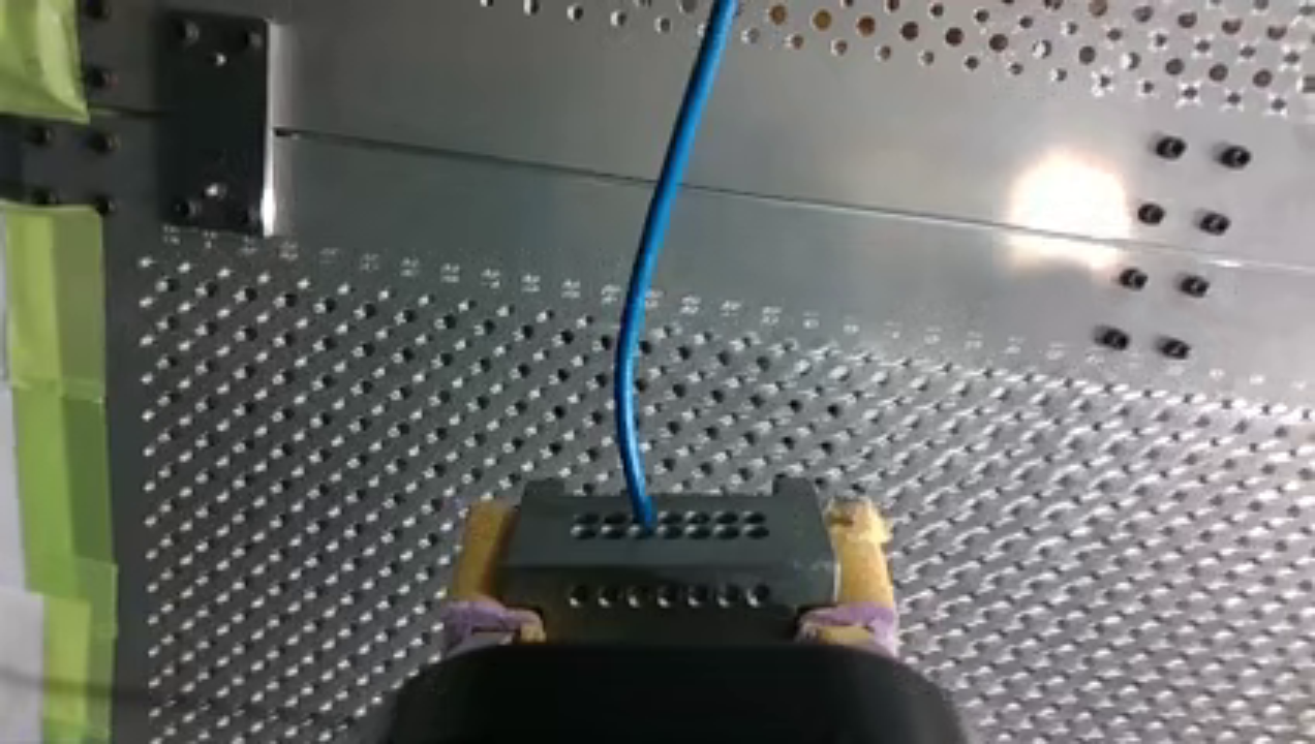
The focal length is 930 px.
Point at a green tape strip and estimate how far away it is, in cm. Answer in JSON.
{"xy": [51, 237], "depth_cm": 46.3}
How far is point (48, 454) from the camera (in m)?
0.50
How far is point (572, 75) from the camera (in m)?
0.43
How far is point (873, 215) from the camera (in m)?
0.44
